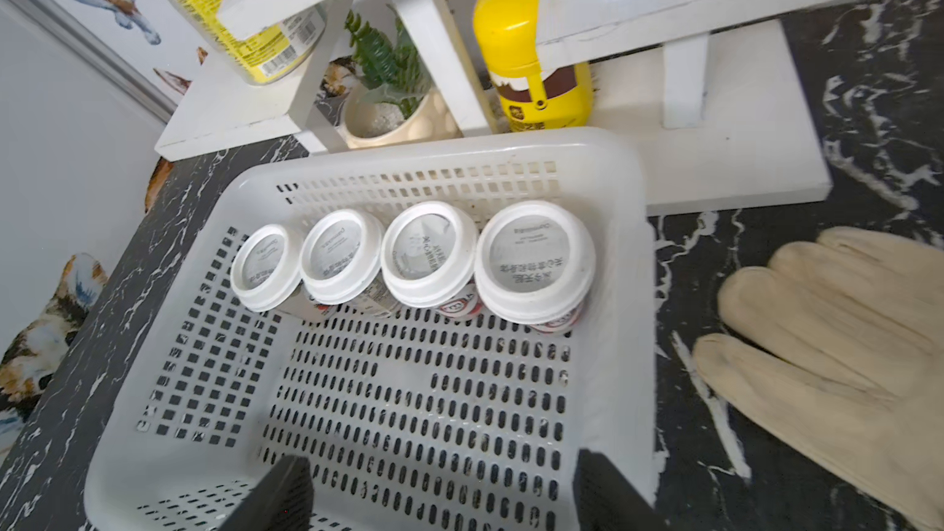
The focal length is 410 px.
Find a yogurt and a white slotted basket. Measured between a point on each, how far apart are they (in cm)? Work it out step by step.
Yogurt: pixel (430, 240), depth ~ 28.7 cm
White slotted basket: pixel (438, 416), depth ~ 30.4 cm
Gap in the image plane ~ 12.1 cm
Depth gap = 30.4 - 28.7 = 1.7 cm
Total distance = sqrt(gap in the image plane**2 + depth gap**2) = sqrt(12.1**2 + 1.7**2) = 12.2 cm
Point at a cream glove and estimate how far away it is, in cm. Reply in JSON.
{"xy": [905, 389], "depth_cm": 20.8}
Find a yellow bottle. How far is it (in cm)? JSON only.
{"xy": [544, 97], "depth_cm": 31.2}
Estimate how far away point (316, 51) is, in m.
0.309
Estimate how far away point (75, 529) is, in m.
0.414
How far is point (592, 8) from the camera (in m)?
0.207
